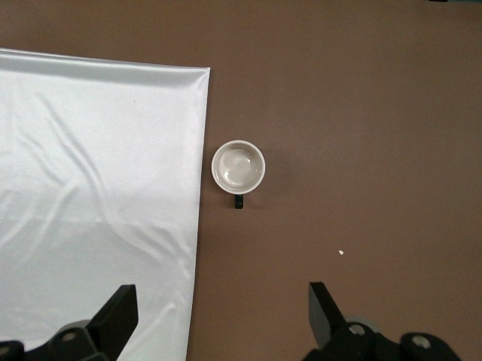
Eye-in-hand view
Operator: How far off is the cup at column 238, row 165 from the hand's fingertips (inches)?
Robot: 17.4 in
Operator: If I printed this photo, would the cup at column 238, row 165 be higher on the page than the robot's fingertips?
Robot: yes
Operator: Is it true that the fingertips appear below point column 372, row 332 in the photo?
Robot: no
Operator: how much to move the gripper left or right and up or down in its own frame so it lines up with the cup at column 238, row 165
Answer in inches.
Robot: 0.2 in to the right and 1.6 in up
